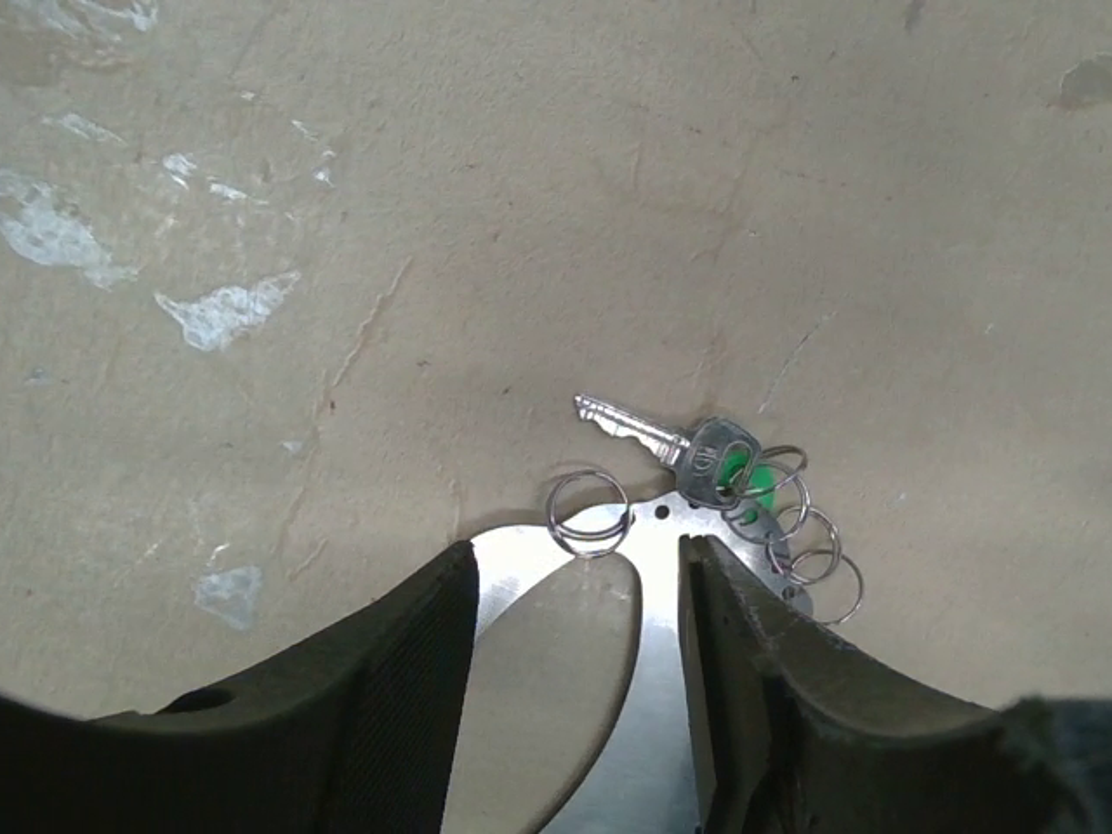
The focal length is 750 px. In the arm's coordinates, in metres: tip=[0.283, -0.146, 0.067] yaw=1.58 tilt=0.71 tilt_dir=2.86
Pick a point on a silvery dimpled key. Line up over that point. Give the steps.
Silvery dimpled key: at (711, 452)
Where the gripper would land: (547, 482)
Error right in the picture ≈ 0.045 m
Error up in the picture ≈ 0.007 m
Picture right, in the arm's axes = (cos(yaw), sin(yaw)) = (cos(1.58), sin(1.58)) = (-0.009, 1.000)
Picture up, in the arm's axes = (-sin(yaw), cos(yaw)) = (-1.000, -0.009)
Move = error right * picture right + error up * picture up = 0.045 * (-0.009, 1.000) + 0.007 * (-1.000, -0.009) = (-0.007, 0.045) m
New position = tip + move = (0.283, -0.146) + (-0.007, 0.045) = (0.276, -0.101) m
Length of the move = sqrt((-0.007)^2 + 0.045^2) = 0.046 m
Lined up already (within 0.02 m)? 0.046 >= 0.02, so no
